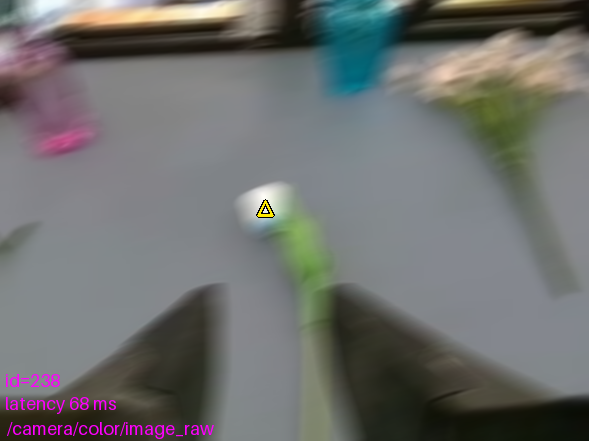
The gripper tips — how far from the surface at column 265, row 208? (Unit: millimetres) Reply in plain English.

About 251 mm from the surface at column 265, row 208.

